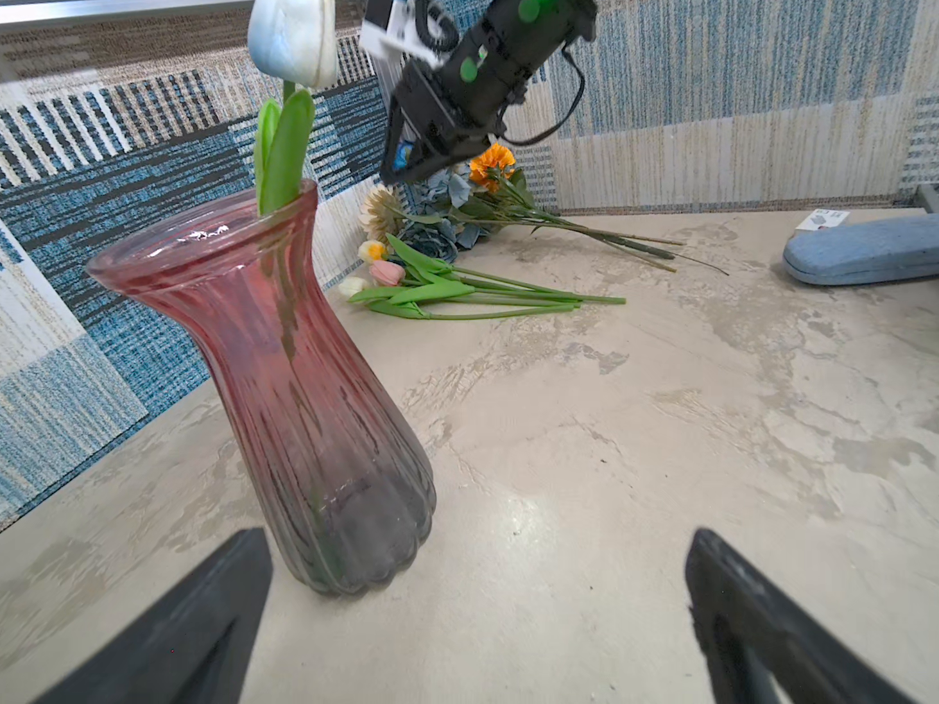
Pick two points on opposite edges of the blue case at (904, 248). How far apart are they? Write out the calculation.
Actual span: about 5.5 cm
Opposite edges: (901, 217), (907, 280)
Span in the image = sqrt((907 - 901)^2 + (280 - 217)^2) = 63 px
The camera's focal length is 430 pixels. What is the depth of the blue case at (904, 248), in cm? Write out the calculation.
Distance from the camera = focal length * actual span / span in the image = 430 * 5.5 / 63 = 37.5 cm
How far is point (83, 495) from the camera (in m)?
0.407
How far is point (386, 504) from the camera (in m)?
0.250
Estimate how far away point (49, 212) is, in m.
0.442
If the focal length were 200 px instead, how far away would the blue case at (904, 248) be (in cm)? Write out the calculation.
Distance from the camera = focal length * actual span / span in the image = 200 * 5.5 / 63 = 17.5 cm
